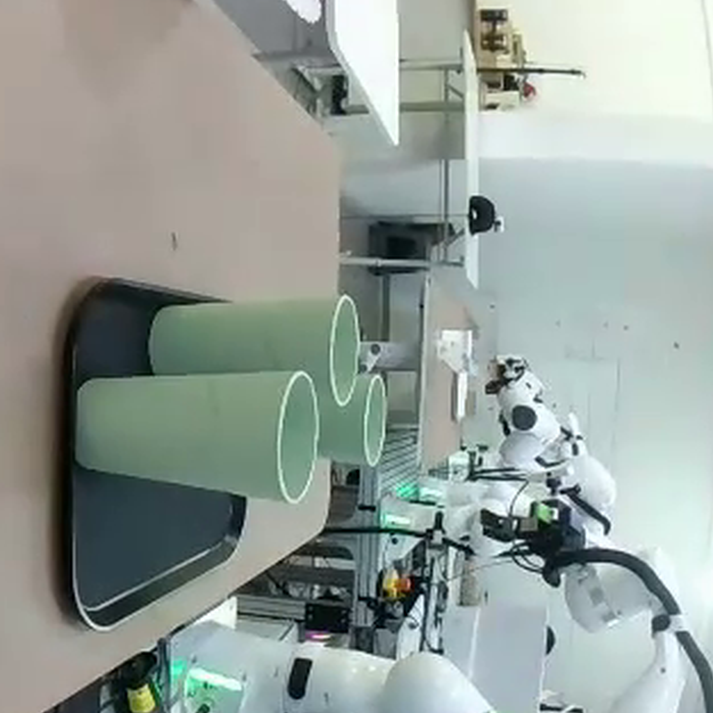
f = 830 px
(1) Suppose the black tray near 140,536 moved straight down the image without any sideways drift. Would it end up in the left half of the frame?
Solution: Yes
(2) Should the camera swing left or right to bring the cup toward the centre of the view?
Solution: Left
